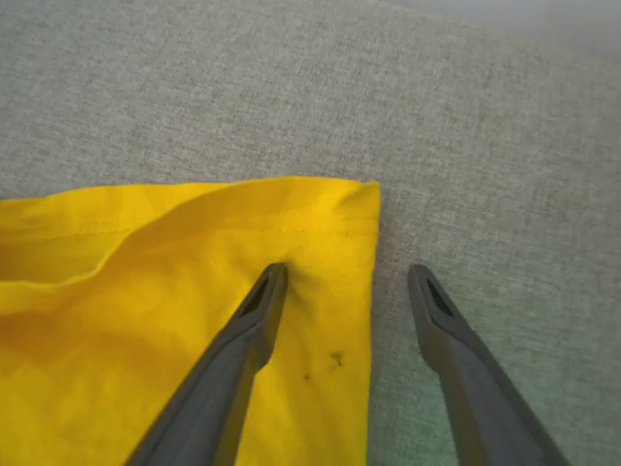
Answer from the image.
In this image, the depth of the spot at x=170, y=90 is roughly 5.4 inches.
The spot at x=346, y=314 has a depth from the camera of 4.3 inches.
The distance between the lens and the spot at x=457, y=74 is 5.0 inches.
